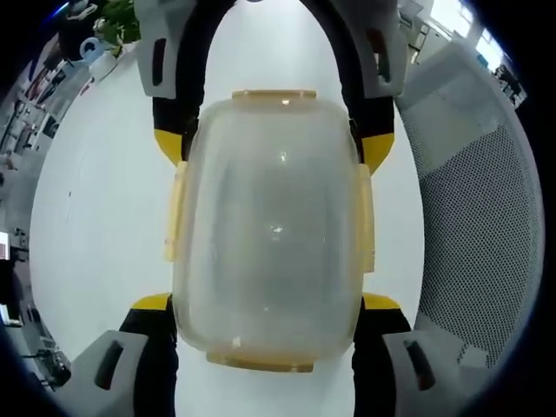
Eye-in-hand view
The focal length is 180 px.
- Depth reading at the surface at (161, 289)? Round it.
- approx. 16 centimeters
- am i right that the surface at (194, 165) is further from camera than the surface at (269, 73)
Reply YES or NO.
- NO
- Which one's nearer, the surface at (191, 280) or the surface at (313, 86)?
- the surface at (191, 280)
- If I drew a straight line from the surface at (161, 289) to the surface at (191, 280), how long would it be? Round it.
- approx. 10 centimeters
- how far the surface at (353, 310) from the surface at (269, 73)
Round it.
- approx. 29 centimeters
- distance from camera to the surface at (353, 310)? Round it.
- approx. 8 centimeters
